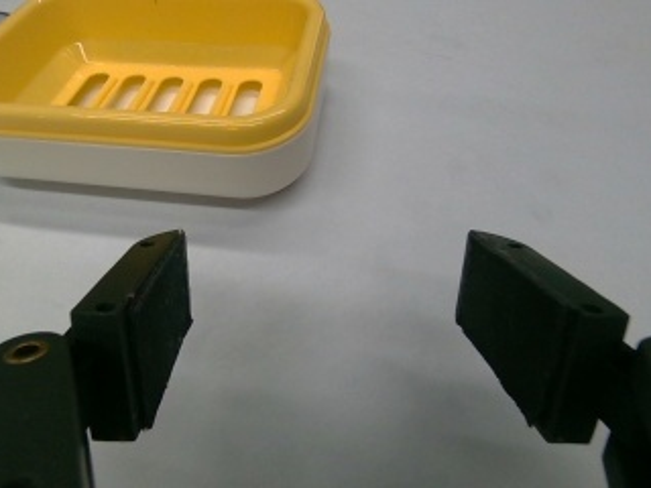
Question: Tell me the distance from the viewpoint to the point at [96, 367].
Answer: approx. 6.4 cm

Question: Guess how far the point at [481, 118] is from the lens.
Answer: approx. 18.8 cm

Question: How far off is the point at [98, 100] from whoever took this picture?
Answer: approx. 17.9 cm

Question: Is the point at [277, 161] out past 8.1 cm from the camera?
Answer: yes

